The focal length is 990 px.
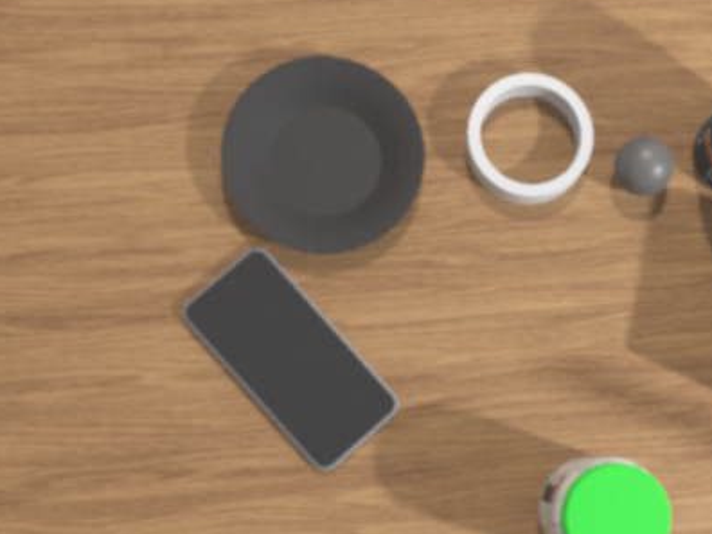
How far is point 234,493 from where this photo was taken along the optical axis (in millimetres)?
719

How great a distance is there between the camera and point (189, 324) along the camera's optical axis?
735mm

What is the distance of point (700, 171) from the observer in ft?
2.422

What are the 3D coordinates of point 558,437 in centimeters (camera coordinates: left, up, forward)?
(-14.9, -12.6, 71.5)

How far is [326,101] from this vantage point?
30.04 inches

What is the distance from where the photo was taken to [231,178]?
742 mm

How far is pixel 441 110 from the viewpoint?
2.508 feet

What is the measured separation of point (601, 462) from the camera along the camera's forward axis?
633 mm

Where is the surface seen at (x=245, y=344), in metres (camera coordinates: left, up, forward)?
(0.079, -0.056, 0.730)

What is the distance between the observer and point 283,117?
0.762 meters

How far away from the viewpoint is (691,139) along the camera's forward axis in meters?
0.753

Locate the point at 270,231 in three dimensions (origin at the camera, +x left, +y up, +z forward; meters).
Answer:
(0.060, 0.025, 0.734)
